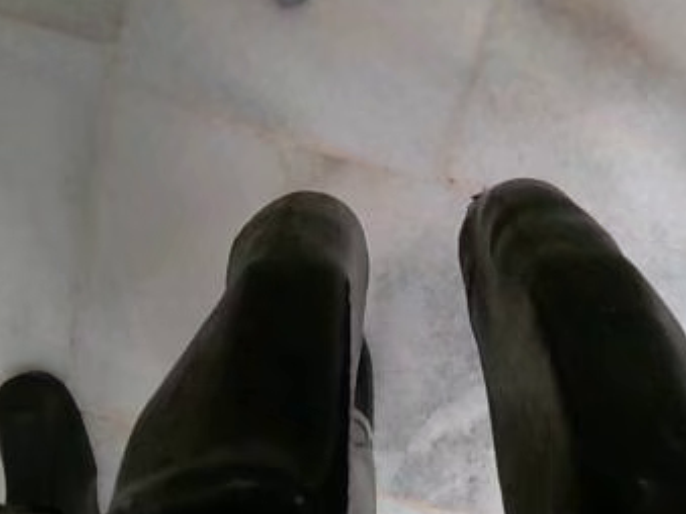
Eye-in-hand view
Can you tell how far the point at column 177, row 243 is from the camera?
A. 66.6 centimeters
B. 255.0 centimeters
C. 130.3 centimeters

A

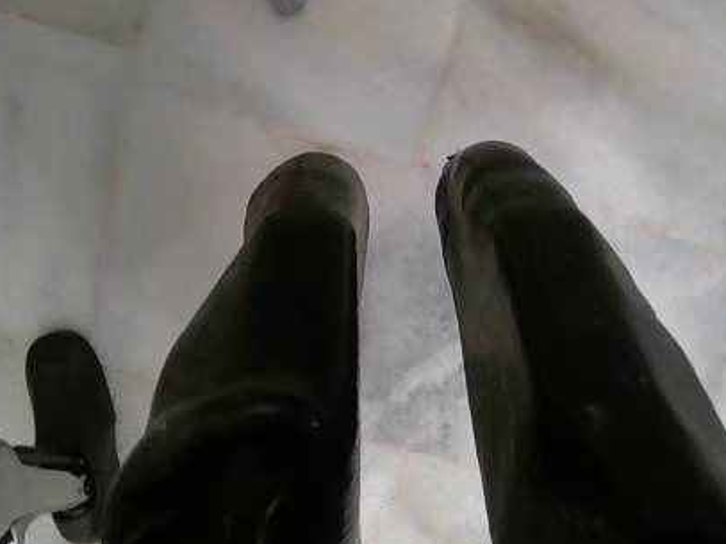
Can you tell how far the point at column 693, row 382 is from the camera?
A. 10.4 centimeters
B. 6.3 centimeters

A

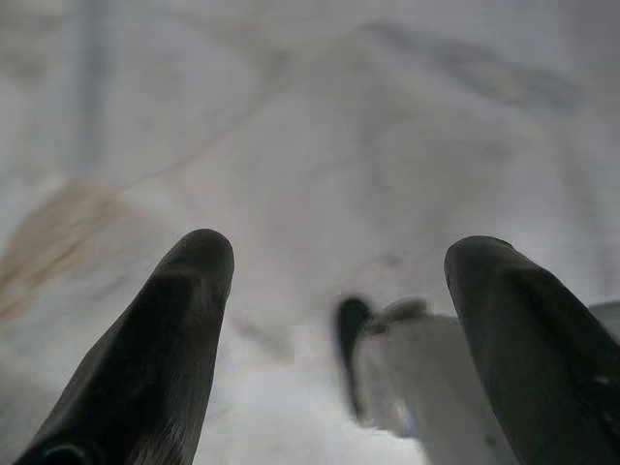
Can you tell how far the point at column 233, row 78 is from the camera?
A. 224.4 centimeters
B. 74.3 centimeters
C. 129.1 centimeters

B

